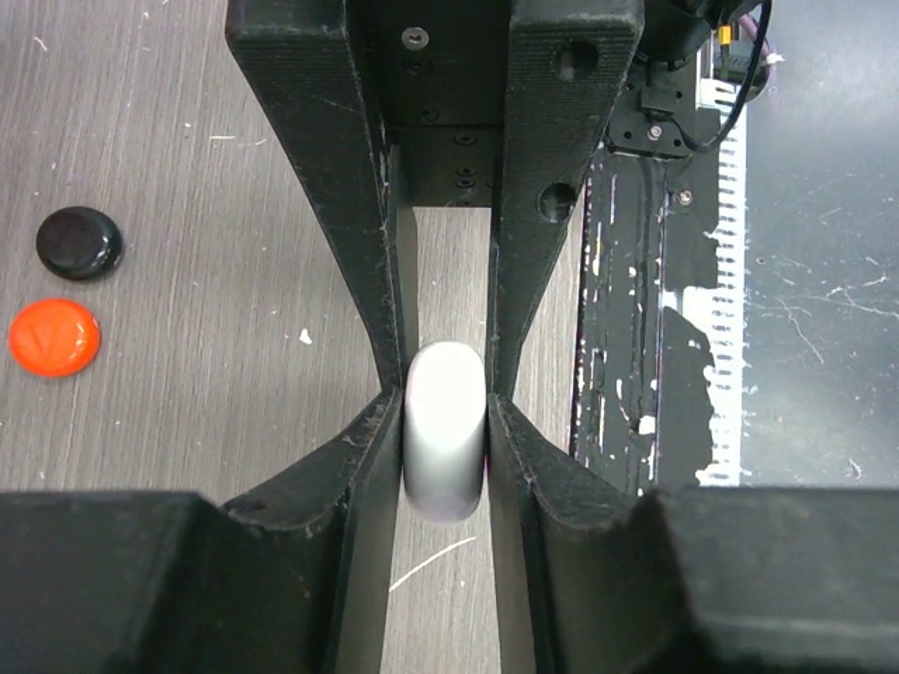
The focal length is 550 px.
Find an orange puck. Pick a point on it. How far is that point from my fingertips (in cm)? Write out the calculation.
Where the fingertips would meet: at (441, 401), depth ≈ 14.9 cm
Orange puck: at (54, 336), depth ≈ 33.6 cm
Ahead = object depth − fingertip depth = 33.6 − 14.9 = 18.7 cm
Right of the fingertips ≈ -24.2 cm
Down from the fingertips ≈ -1.9 cm
Total distance = √(ahead² + right² + down²) = √(18.7² + (-24.2)² + (-1.9)²) = 30.6 cm
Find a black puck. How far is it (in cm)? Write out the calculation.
Pixel: (79, 242)
Edge pixels: (80, 207), (80, 280)
Size in the image = 280 − 207 = 73 px
Actual size ≈ 4.7 cm
Depth = focal length × actual size / size in the image = 550 × 4.7 / 73 = 35.4 cm
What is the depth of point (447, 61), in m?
0.114
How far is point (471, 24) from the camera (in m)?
0.104
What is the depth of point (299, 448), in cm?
36.2
